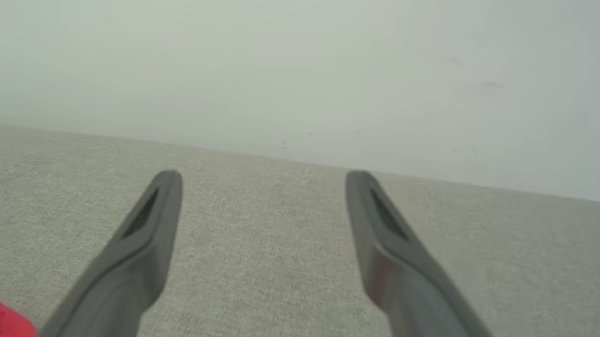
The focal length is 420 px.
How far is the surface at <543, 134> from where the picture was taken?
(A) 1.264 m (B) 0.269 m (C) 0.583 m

C

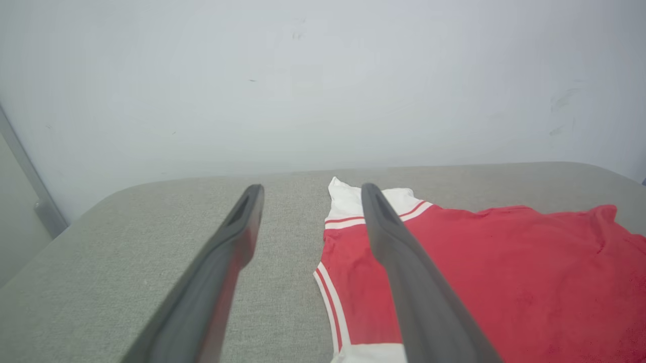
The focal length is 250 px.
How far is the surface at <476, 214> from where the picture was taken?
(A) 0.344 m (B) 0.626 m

A

